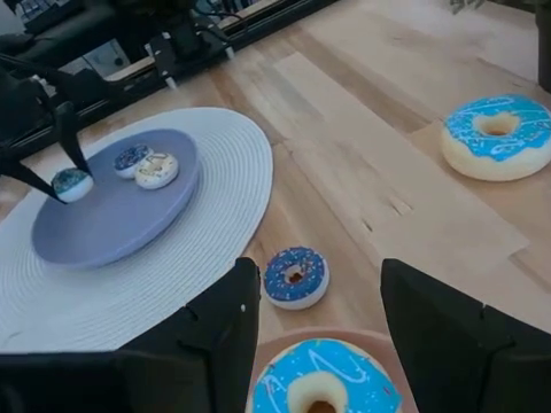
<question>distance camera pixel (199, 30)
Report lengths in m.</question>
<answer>0.607 m</answer>
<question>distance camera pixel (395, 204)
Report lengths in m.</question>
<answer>0.297 m</answer>
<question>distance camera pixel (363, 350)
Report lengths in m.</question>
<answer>0.210 m</answer>
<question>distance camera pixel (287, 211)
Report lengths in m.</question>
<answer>0.332 m</answer>
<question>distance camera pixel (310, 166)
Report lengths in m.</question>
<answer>0.362 m</answer>
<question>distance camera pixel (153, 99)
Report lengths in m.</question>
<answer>0.593 m</answer>
